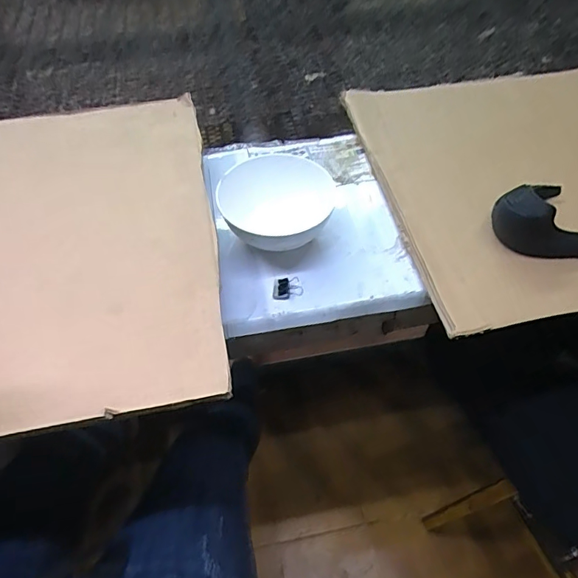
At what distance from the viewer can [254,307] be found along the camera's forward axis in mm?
467

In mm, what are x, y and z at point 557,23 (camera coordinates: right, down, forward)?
(490, -485, 848)

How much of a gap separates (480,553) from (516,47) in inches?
40.56

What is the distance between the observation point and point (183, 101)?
0.558 metres

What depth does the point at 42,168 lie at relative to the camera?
529 millimetres

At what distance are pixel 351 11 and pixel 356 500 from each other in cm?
107.3

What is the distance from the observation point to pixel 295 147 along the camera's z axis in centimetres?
60.2

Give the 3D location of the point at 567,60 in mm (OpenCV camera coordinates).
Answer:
(469, -384, 780)

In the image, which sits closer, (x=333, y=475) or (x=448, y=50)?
(x=448, y=50)

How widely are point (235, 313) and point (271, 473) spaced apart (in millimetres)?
812

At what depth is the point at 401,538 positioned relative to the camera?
1060mm

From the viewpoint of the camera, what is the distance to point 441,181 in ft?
1.797

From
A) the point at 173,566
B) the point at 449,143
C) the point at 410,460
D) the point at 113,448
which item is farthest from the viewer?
the point at 410,460

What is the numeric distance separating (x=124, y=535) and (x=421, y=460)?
85.7 cm

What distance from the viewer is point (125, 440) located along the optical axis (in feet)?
2.486

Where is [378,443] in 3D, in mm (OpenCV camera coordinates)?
(226, 391, 1177)

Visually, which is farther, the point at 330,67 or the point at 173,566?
the point at 330,67

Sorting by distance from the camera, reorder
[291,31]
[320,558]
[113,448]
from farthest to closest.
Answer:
[320,558], [291,31], [113,448]

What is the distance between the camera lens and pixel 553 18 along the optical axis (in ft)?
2.825

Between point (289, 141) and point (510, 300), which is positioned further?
point (289, 141)

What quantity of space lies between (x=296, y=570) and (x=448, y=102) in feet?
3.173

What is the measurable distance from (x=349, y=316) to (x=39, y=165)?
39.1 centimetres

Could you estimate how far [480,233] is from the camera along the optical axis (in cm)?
50.6
